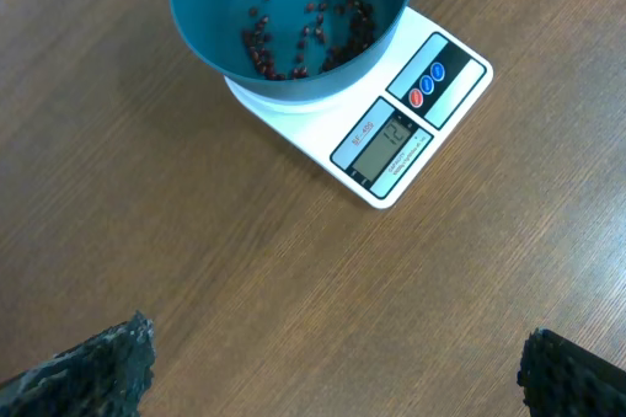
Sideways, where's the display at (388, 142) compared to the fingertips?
1.4 in to the right

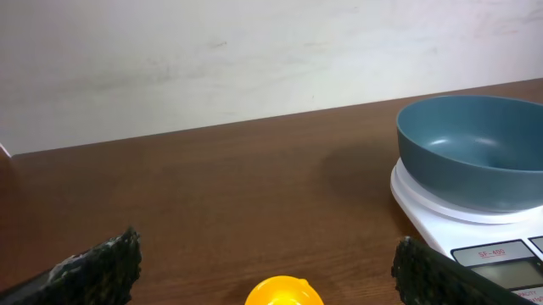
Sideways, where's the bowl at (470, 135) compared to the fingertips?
10.0 in to the right

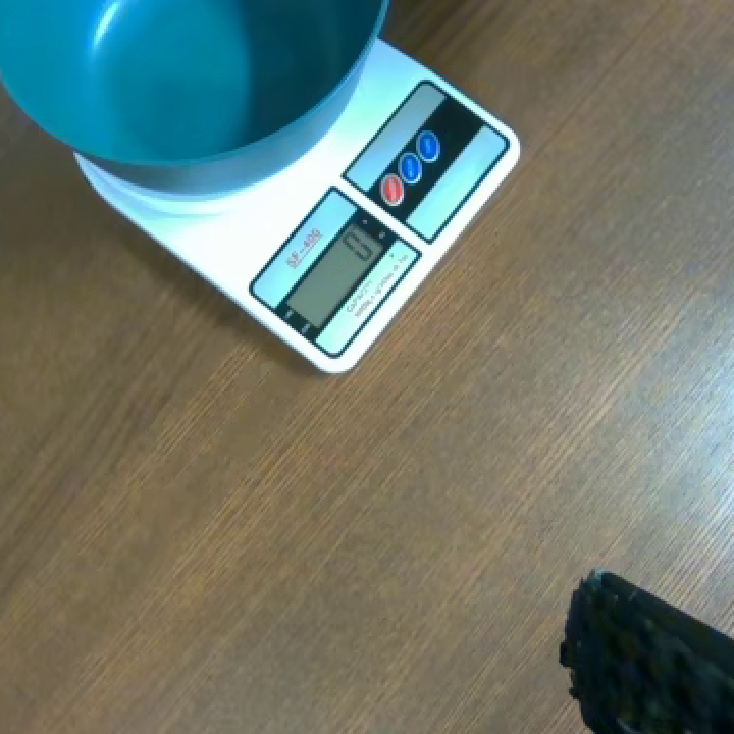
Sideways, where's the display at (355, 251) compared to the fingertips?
1.6 in to the right

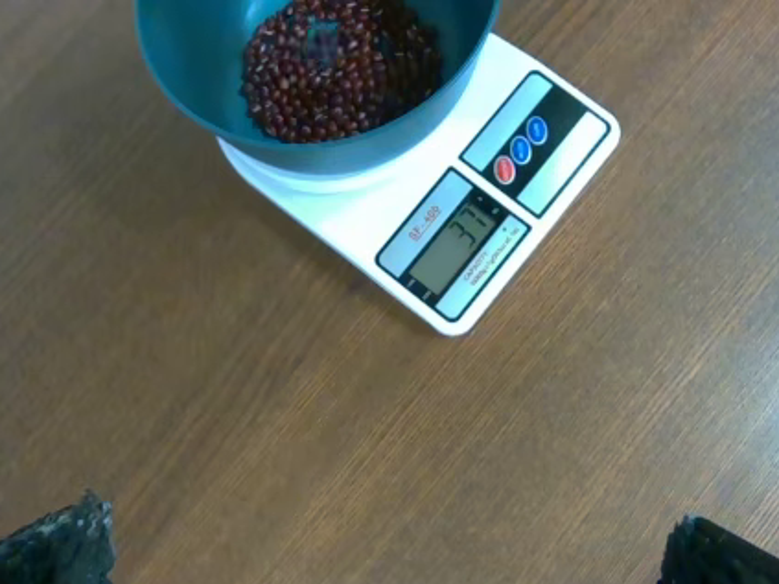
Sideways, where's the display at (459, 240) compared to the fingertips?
1.3 in to the right

